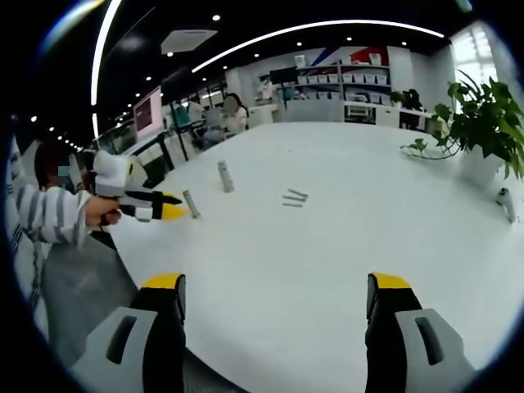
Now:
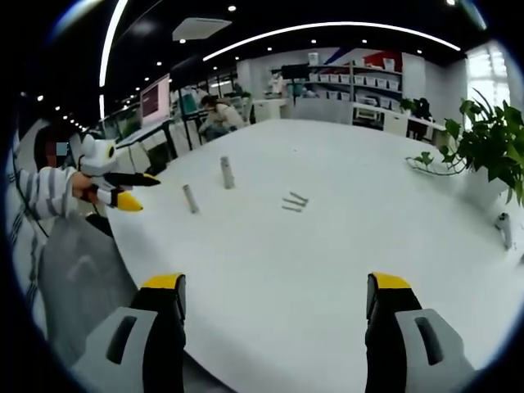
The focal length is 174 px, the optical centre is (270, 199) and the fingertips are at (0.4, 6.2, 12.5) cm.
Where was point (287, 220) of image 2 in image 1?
[287, 217]
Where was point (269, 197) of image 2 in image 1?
[268, 198]
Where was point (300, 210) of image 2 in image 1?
[300, 205]
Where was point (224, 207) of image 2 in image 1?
[225, 210]
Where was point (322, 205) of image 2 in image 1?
[321, 199]
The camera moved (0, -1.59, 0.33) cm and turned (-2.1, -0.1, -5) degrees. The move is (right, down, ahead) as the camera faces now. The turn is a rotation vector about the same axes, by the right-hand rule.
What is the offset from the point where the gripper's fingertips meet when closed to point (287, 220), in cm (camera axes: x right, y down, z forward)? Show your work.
In image 1: (287, 217)
Lens distortion: small
With the camera's turn undone = (287, 217) rotated by (2.1, 0.1, 5) degrees = (286, 212)
Disparity in y = 212 − 220 = -8 px, too small to triangulate
Depth by eye ≈ 30.6 cm
Right of the camera = (x − centre x) × depth ÷ focal length = (287 − 270) × 30.6 ÷ 174 = 3.0 cm
Down from the camera = (y − centre y) × depth ÷ focal length = (220 − 199) × 30.6 ÷ 174 = 3.7 cm
Offset = (right, down, depth) − fingertips = (3.0, 3.7, 30.6) − (0.4, 6.2, 12.5) = (2.6, -2.5, 18.1) cm
Between the fingers? no
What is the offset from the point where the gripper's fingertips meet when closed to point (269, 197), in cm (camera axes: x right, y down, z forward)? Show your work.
In image 1: (268, 198)
Lens distortion: small
With the camera's turn undone = (268, 198) rotated by (2.1, 0.1, 5) degrees = (269, 191)
Disparity in y = 191 − 197 = -6 px, too small to triangulate
Depth by eye ≈ 36.7 cm
Right of the camera = (x − centre x) × depth ÷ focal length = (269 − 270) × 36.7 ÷ 174 = -0.2 cm
Down from the camera = (y − centre y) × depth ÷ focal length = (197 − 199) × 36.7 ÷ 174 = -0.4 cm
Offset = (right, down, depth) − fingertips = (-0.2, -0.4, 36.7) − (0.4, 6.2, 12.5) = (-0.6, -6.6, 24.2) cm
Between the fingers? no
